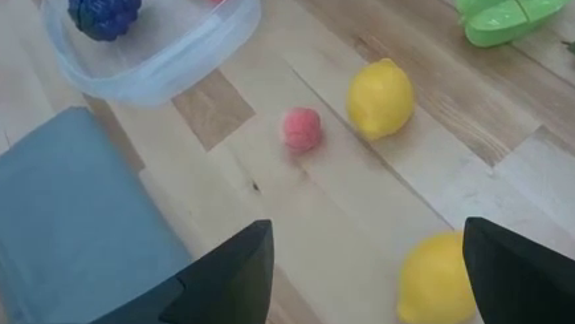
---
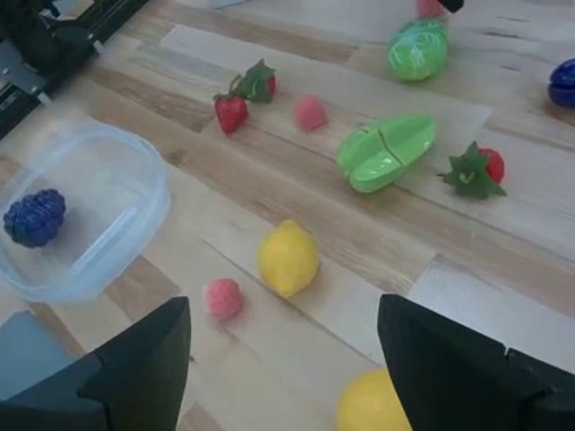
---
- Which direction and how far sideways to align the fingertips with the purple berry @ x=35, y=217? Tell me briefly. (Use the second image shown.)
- About 209mm to the left, I think.
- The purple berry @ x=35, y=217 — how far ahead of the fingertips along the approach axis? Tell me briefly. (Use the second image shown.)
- Around 285mm forward.
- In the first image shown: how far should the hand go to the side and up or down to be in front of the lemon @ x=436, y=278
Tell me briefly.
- 42mm to the right and 72mm down to line up with the lemon @ x=436, y=278.
